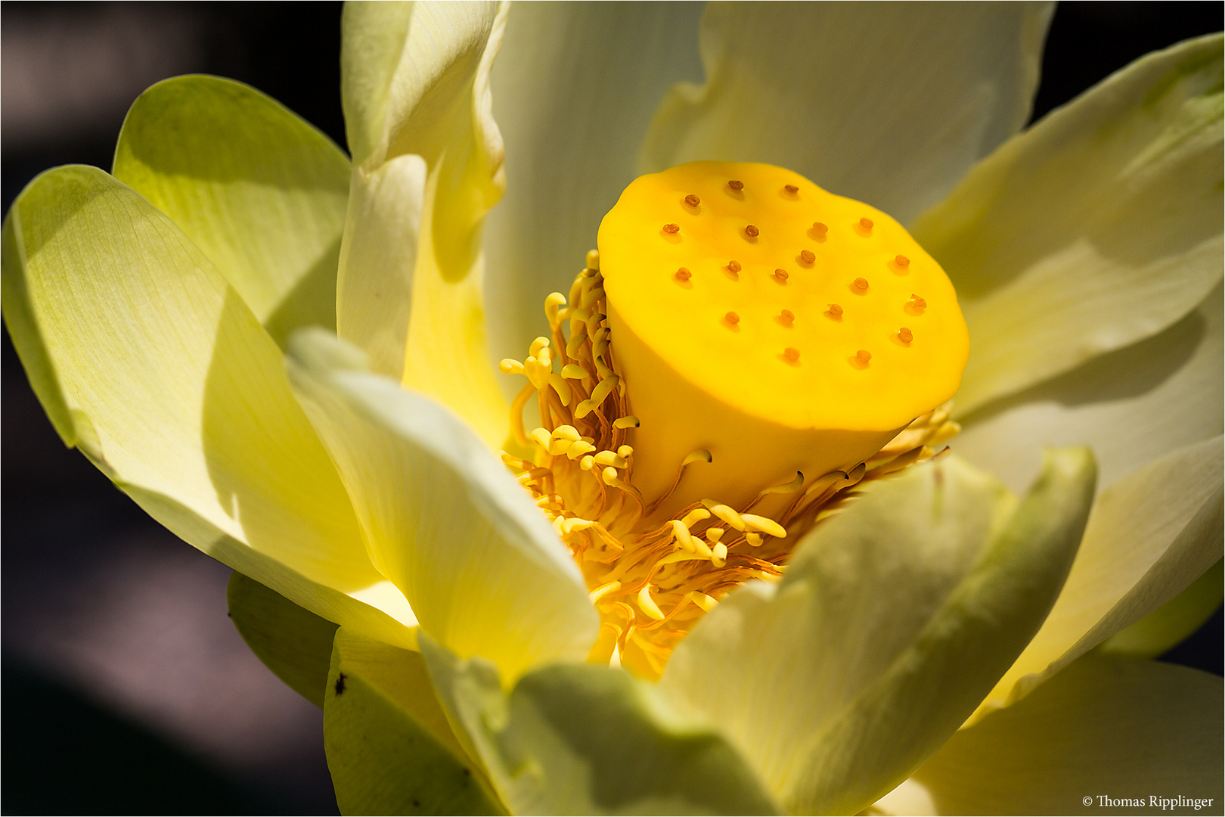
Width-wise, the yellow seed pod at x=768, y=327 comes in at 0.039 metres.
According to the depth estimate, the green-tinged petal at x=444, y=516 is 0.113 metres from the camera.
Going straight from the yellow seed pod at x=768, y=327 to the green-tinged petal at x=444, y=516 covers 0.045 metres.
